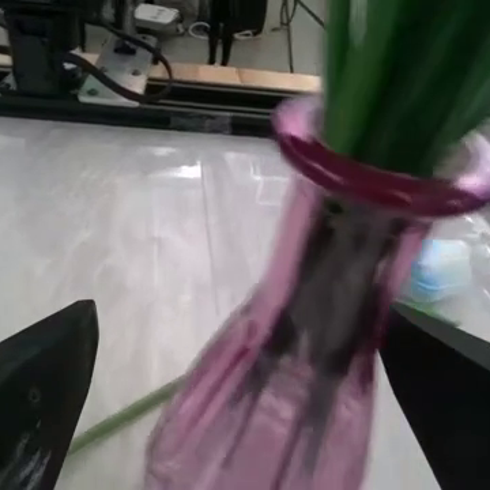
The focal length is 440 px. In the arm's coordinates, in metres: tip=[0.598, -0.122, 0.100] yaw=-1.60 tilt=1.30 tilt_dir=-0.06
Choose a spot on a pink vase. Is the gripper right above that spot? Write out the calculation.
Pink vase: pixel (257, 392)
Going straight down, the gripper lands at: (241, 321)
Gap right in the picture ≈ 0.003 m
Gap up in the picture ≈ -0.017 m
Picture right, in the arm's axes = (cos(yaw), sin(yaw)) = (cos(-1.60), sin(-1.60)) = (-0.029, -1.000)
Picture up, in the arm's axes = (-sin(yaw), cos(yaw)) = (1.000, -0.029)
Move = gap right × picture right + gap up × picture up = 0.003 × (-0.029, -1.000) + (-0.017) × (1.000, -0.029) = (-0.017, -0.003) m
New position = tip + move = (0.598, -0.122) + (-0.017, -0.003) = (0.581, -0.125) m
Distance to move = √((-0.017)² + (-0.003)²) = 0.017 m
Lined up (within 0.02 m)? 0.017 < 0.02, so yes
